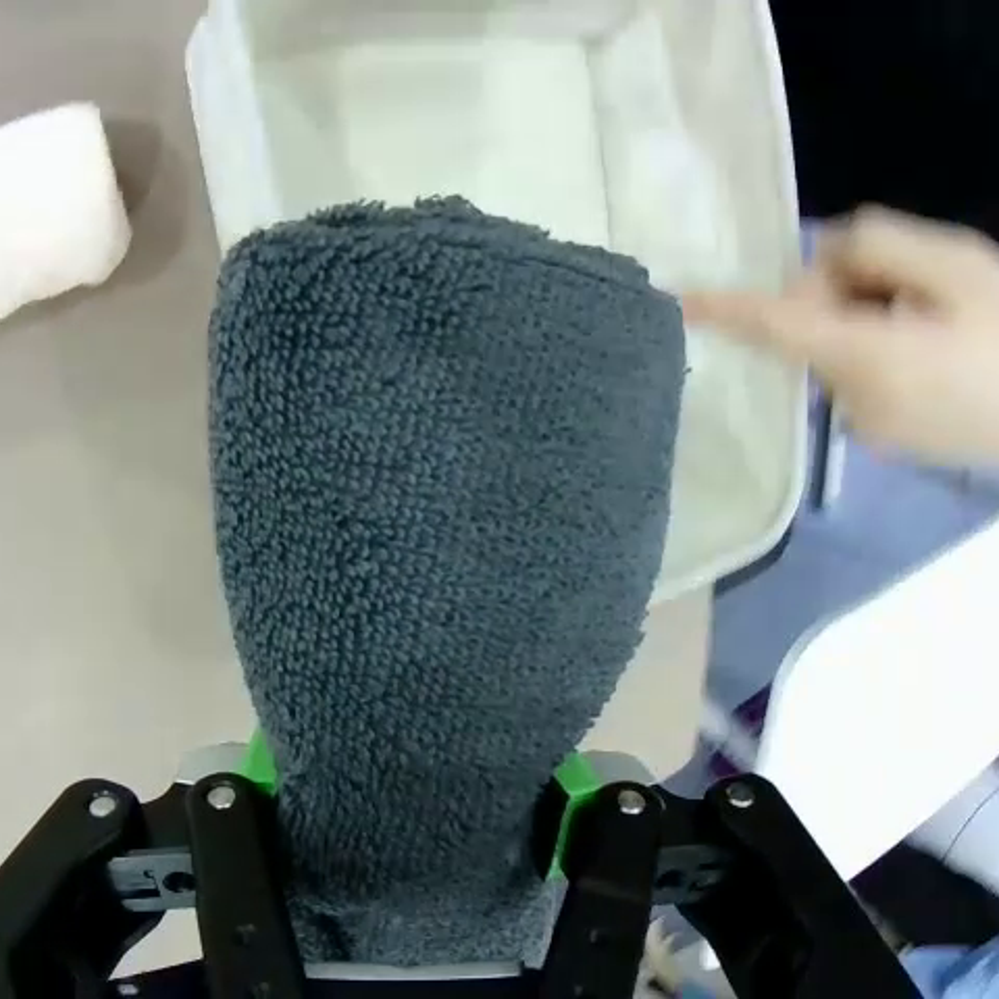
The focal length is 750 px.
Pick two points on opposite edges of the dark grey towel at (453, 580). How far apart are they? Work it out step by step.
True size: about 6.1 cm
Opposite edges: (223, 584), (654, 578)
Apparent size = sqrt((654 - 223)^2 + (584 - 578)^2) = 431 px
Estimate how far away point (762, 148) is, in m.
0.27
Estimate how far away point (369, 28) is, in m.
0.29
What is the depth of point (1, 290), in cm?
24.4
